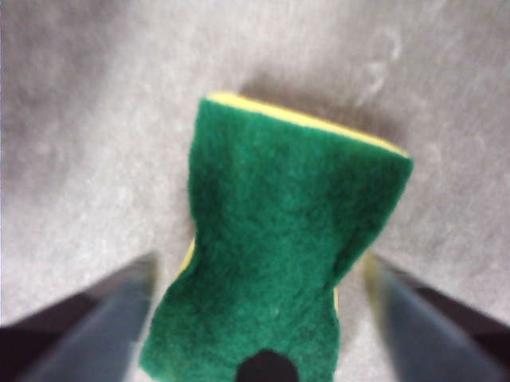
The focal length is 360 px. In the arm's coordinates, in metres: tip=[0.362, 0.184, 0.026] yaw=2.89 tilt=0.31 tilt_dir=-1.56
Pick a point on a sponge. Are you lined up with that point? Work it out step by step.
Sponge: pixel (279, 239)
Spot straight below the gripper: (261, 259)
Error right in the image ≈ 0.007 m
Error up in the image ≈ 0.012 m
Image right, in the arm's axes = (cos(yaw), sin(yaw)) = (cos(2.89), sin(2.89)) = (-0.969, 0.249)
Image up, in the arm's axes = (-sin(yaw), cos(yaw)) = (-0.249, -0.969)
Move = error right · image right + error up · image up = 0.007 · (-0.969, 0.249) + 0.012 · (-0.249, -0.969) = (-0.010, -0.010) m
Goal = tip + move = (0.362, 0.184) + (-0.010, -0.010) = (0.352, 0.174) m
Length of the move = √((-0.010)² + (-0.010)²) = 0.014 m
Lined up (within 0.02 m)? 0.014 < 0.02, so yes
